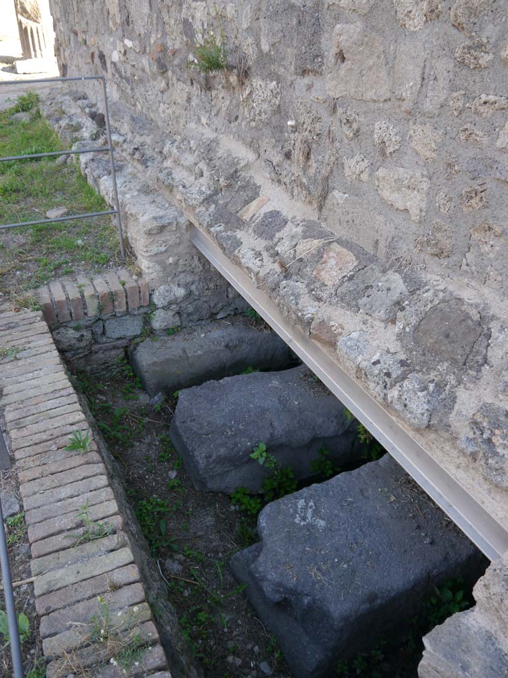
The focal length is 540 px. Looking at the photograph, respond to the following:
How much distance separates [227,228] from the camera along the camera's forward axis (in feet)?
9.12

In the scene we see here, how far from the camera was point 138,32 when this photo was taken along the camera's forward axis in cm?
378

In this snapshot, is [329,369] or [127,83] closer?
[329,369]

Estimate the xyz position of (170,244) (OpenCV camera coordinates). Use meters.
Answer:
(-0.53, -0.60, 3.42)

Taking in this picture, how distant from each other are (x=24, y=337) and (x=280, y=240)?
1.52 m

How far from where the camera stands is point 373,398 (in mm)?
1854

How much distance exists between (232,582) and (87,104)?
472 centimetres

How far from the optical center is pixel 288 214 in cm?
254

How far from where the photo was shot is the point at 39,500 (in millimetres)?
2025

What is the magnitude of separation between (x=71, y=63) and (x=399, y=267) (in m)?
5.57

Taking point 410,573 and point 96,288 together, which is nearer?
point 410,573

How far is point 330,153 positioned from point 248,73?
0.78 m

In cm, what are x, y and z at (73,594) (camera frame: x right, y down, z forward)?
(-58, 82, 172)

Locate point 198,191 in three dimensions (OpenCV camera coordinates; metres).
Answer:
(-0.32, -0.84, 3.09)

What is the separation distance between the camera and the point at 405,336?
1.80 meters

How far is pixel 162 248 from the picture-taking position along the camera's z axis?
3402mm

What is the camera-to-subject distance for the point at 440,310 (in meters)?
1.75

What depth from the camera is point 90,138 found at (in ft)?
15.7

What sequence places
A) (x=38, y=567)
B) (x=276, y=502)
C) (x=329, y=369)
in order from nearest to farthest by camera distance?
(x=38, y=567) < (x=329, y=369) < (x=276, y=502)

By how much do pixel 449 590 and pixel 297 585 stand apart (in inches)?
27.9

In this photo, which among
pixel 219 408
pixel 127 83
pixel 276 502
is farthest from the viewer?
pixel 127 83

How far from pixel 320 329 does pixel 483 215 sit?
69 centimetres
